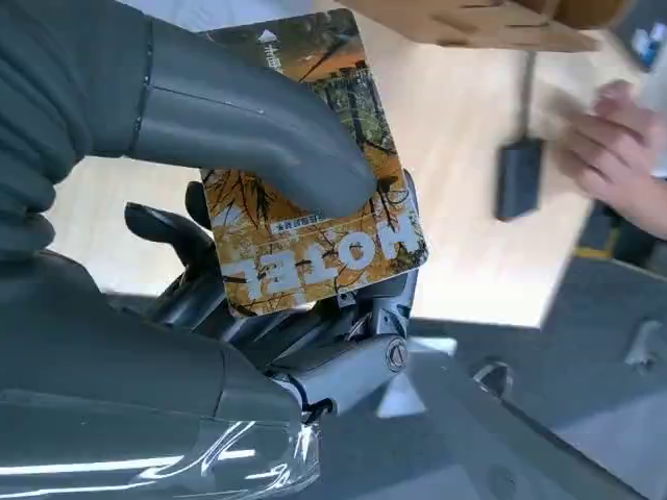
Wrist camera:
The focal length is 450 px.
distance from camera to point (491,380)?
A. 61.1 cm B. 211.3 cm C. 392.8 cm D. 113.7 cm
B
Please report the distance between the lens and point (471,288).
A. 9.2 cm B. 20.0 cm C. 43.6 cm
C
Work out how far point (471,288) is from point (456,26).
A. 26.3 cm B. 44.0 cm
A
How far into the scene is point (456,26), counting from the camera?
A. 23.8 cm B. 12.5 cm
A
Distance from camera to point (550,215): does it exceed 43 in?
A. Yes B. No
B
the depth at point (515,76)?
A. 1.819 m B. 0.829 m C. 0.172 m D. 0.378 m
D
